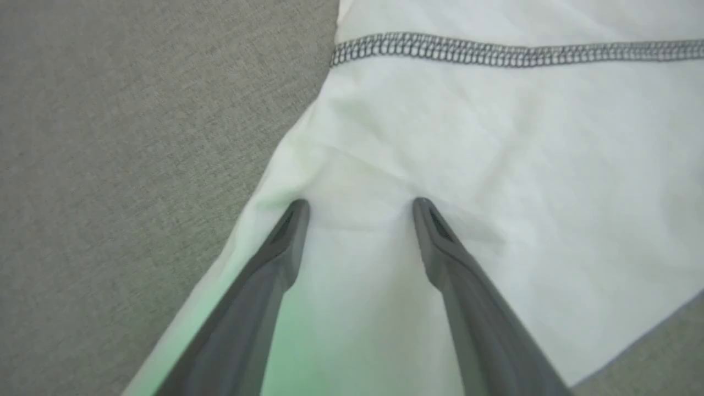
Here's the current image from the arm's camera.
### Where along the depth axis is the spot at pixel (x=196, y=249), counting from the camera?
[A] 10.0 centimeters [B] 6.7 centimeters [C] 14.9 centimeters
[A]

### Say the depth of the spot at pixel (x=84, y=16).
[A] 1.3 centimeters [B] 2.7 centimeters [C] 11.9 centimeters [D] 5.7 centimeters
[C]

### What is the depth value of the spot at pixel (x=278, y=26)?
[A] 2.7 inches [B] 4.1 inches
[B]

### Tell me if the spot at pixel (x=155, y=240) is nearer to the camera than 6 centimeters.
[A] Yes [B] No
[B]

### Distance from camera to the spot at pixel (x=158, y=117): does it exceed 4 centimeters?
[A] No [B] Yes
[B]

